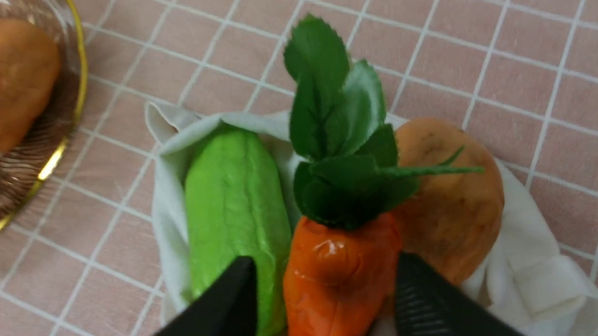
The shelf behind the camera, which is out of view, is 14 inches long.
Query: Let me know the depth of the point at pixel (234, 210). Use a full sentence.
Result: The range from the camera to the point at pixel (234, 210) is 20.2cm.
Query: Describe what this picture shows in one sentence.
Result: Several vegetable-like items, including a green one, a brown one and an orange one with leaves, sit in a white cloth-like holder on a surface with a grid pattern, with part of another container at the left.
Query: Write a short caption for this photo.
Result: Vegetables on a grid-patterned surface
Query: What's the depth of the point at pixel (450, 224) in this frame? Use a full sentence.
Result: Along the camera's viewing axis, the point at pixel (450, 224) is 17.2cm out.
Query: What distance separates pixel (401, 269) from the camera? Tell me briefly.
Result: The camera is separated from pixel (401, 269) by 10.6cm.
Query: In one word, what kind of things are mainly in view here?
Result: Vegetables
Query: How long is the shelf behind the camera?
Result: The shelf is 14 inches long.
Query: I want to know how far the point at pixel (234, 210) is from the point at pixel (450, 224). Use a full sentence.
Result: The distance separating the point at pixel (234, 210) and the point at pixel (450, 224) is roughly 9.5cm.
